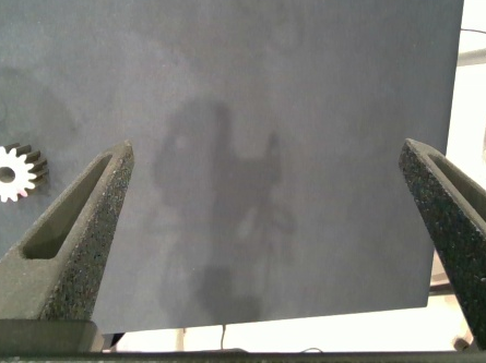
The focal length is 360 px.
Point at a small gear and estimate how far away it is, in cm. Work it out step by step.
Position in the image: (12, 168)
Endpoints: (6, 146), (17, 199)
Apparent size = √((17 − 6)² + (199 − 146)²) = 54 px
True size ≈ 4.9 cm
Depth = focal length × true size ÷ apparent size = 360 × 4.9 ÷ 54 = 32.7 cm
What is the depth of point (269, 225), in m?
0.385
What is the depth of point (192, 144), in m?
0.357
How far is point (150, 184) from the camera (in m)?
0.359
